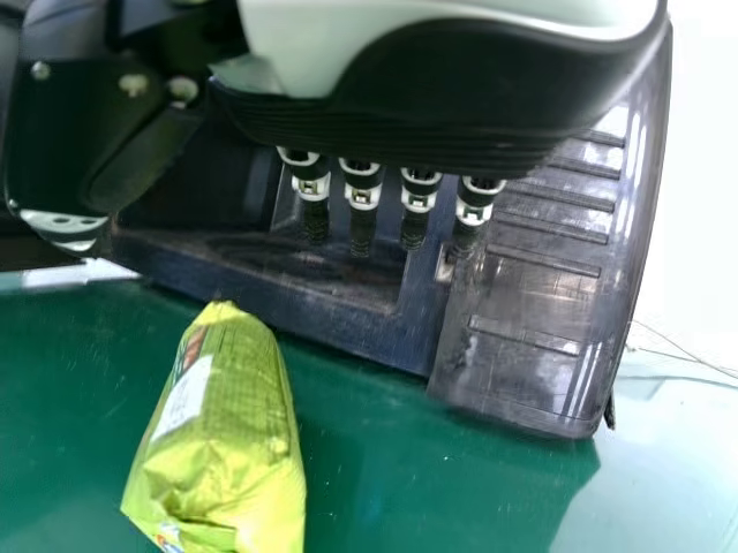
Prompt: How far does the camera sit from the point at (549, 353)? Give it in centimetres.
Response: 22.3 cm

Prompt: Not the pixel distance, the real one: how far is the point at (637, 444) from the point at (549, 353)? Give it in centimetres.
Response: 11.3 cm

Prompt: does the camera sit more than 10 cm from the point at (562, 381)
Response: Yes

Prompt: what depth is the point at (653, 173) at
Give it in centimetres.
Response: 20.2 cm

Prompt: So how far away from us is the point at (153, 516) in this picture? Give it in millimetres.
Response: 76 mm

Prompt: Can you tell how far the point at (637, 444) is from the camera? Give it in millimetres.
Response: 240 mm

